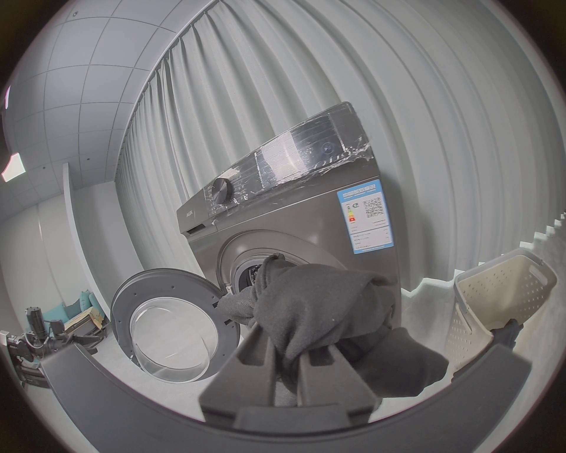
- I need to know: is the point at <248, 216> over 20 inches from the camera? Return a boolean.
= False
- i need the depth for the point at <175, 146>
Answer in inches. Digits only.
= 42.4
- depth from camera for the point at <363, 188>
Answer in inches. Digits only.
= 8.2
- In this image, which is closer: the point at <211, 247> or the point at <166, 249>?
= point at <211, 247>
- Is distance camera to the point at <299, 231> smaller than 25 inches? Return a boolean.
= True
- Report the depth value at the point at <236, 230>. Answer in inches. Digits only.
= 13.8
